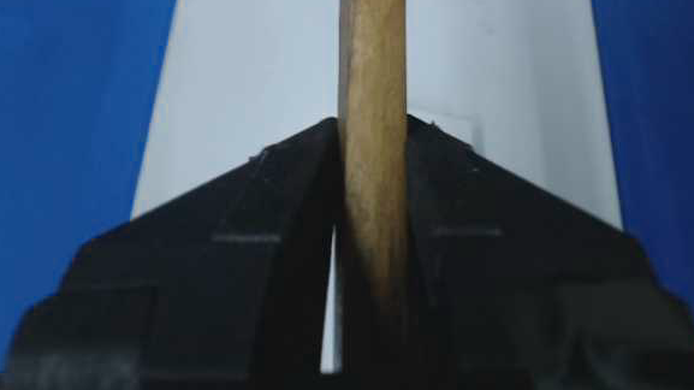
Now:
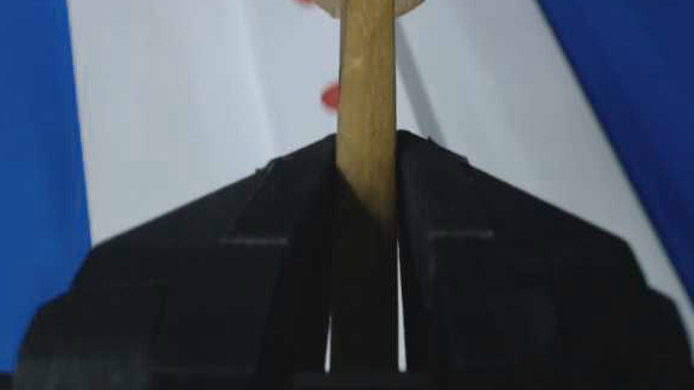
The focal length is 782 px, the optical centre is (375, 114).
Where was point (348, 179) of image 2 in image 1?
moved
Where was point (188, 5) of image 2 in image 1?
[265, 126]
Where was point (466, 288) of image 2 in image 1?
on the gripper
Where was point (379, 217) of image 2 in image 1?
moved
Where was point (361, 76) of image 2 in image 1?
moved
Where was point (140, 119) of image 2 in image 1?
hidden
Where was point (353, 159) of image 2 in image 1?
moved
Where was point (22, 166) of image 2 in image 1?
[26, 262]
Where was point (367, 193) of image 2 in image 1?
moved
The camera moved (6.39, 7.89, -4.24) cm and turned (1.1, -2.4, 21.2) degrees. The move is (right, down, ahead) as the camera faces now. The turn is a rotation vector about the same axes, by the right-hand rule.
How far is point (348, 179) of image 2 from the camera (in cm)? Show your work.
Match in image 1: it moved, so can't triangulate
Estimated depth ≈ 12.9 cm
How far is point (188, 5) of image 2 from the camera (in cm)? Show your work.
Match in image 1: (265, 126)
Lens distortion: small
Without the rotation = (265, 126) rotated by (-1.1, 2.4, -21.2) degrees = (312, 173)
Disparity in y = 173 - 5 = 168 px
Pixels from centre = 173 - 114 = 59 px
Depth = (focal length * move down - pixels from centre * move ahead) / disparity = (782 * 7.89 - 59 * (-4.24)) / 168 = (6169.98 - (-250.16)) / 168 = 6420.14 / 168 = 38.2 cm
